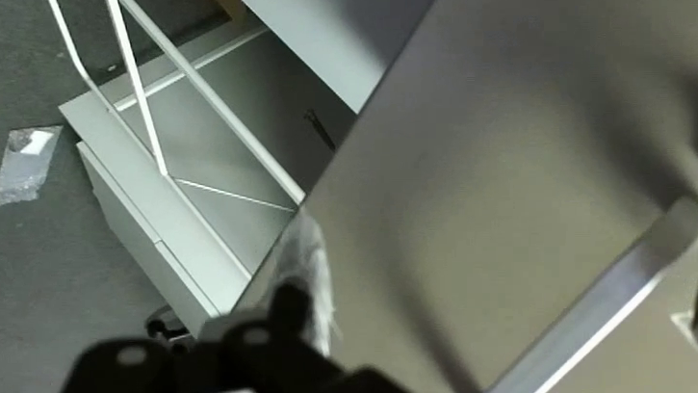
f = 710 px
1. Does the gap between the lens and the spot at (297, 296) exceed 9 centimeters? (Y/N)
Y
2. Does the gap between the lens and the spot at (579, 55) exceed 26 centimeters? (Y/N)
N
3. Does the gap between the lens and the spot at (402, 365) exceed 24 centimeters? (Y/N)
Y
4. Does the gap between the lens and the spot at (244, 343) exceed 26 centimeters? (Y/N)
N
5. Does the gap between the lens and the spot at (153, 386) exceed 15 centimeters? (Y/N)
N
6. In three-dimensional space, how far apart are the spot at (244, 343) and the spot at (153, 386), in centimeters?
1.6 centimeters
